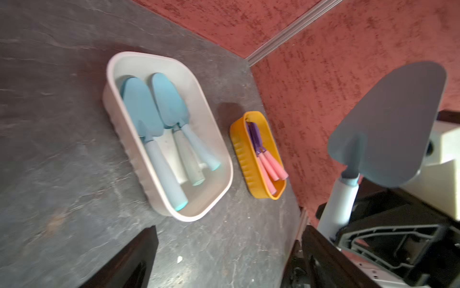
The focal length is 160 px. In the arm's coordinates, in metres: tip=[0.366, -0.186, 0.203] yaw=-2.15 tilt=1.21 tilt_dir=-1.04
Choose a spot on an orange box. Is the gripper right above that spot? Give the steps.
Orange box: pixel (241, 149)
Spot straight below the gripper: (113, 238)
Error right in the picture ≈ 0.243 m
Error up in the picture ≈ 0.203 m
Picture right, in the arm's axes = (cos(yaw), sin(yaw)) = (cos(-2.15), sin(-2.15)) = (-0.547, -0.837)
Picture up, in the arm's axes = (-sin(yaw), cos(yaw)) = (0.837, -0.547)
Move = error right · picture right + error up · picture up = 0.243 · (-0.547, -0.837) + 0.203 · (0.837, -0.547) = (0.037, -0.314) m
Goal = tip + move = (0.366, -0.186) + (0.037, -0.314) = (0.403, -0.500) m
Length of the move = √(0.037² + (-0.314)²) = 0.316 m
Lined up (within 0.02 m)? 0.316 ≥ 0.02, so no
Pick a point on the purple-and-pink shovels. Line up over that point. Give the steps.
Purple-and-pink shovels: pixel (263, 159)
Spot straight below the gripper: (113, 238)
Error right in the picture ≈ 0.361 m
Error up in the picture ≈ 0.216 m
Picture right, in the arm's axes = (cos(yaw), sin(yaw)) = (cos(-2.15), sin(-2.15)) = (-0.547, -0.837)
Picture up, in the arm's axes = (-sin(yaw), cos(yaw)) = (0.837, -0.547)
Move = error right · picture right + error up · picture up = 0.361 · (-0.547, -0.837) + 0.216 · (0.837, -0.547) = (-0.017, -0.420) m
Goal = tip + move = (0.366, -0.186) + (-0.017, -0.420) = (0.349, -0.606) m
Length of the move = √((-0.017)² + (-0.420)²) = 0.420 m
Already lined up (within 0.02 m)? 0.420 ≥ 0.02, so no
